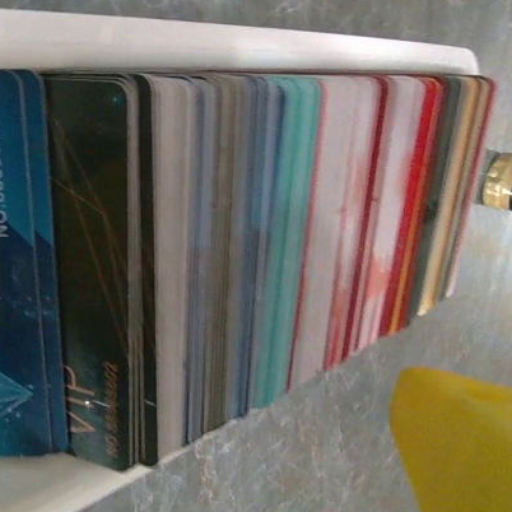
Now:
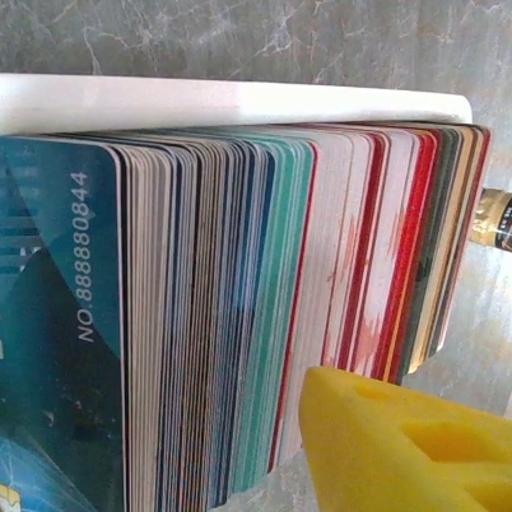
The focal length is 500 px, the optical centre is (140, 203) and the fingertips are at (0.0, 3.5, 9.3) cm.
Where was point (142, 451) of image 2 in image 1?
[172, 357]
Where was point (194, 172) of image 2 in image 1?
[214, 100]
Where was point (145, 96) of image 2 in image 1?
[161, 35]
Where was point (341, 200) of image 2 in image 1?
[350, 137]
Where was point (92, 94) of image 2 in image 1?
[109, 33]
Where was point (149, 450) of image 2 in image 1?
[178, 356]
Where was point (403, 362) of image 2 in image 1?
[412, 302]
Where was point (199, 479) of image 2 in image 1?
[222, 388]
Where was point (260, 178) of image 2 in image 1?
[274, 111]
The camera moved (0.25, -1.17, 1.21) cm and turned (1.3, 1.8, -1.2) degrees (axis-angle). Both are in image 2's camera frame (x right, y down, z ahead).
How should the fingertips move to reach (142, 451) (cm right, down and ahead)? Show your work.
In image 1: (172, 357)
Lens distortion: small
Corrected for the turn = (172, 357) rotated by (-1.3, -1.8, 1.2) degrees = (153, 370)
Shift in y = 370 − 451 = -81 px
Pixels from centre = 370 − 203 = 167 px
Depth = (focal length × move down − pixels from centre × move ahead) / shift = (500 × (-1.17) − 167 × 1.21) / (-81) = (-585 − 202.07) / (-81) = -787.07 / (-81) = 9.7 cm
Right of the camera = (x − centre x) × depth / focal length = (142 − 140) × 9.7 / 500 = 0.0 cm
Down from the camera = (y − centre y) × depth / focal length = (451 − 203) × 9.7 / 500 = 4.8 cm
Offset = (right, down, depth) − fingertips = (0.0, 4.8, 9.7) − (0.0, 3.5, 9.3) = (0.0, 1.3, 0.4) cm
If I closed now, would that point be between the fingertips? maybe
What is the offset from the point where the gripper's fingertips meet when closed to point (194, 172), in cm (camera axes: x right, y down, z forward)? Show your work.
In image 1: (214, 100)
Lens distortion: small
Corrected for the turn = (214, 100) rotated by (-1.3, -1.8, 1.2) degrees = (200, 114)
Shift in y = 114 − 172 = -58 px
Pixels from centre = 114 − 203 = -89 px
Depth = (focal length × move down − pixels from centre × move ahead) / shift = (500 × (-1.17) − (-89) × 1.21) / (-58) = (-585 − (-107.69)) / (-58) = -477.31 / (-58) = 8.2 cm
Right of the camera = (x − centre x) × depth / focal length = (194 − 140) × 8.2 / 500 = 0.9 cm
Down from the camera = (y − centre y) × depth / focal length = (172 − 203) × 8.2 / 500 = -0.5 cm
Offset = (right, down, depth) − fingertips = (0.9, -0.5, 8.2) − (0.0, 3.5, 9.3) = (0.9, -4.0, -1.1) cm
If I closed now, would that point be between the fingertips? no
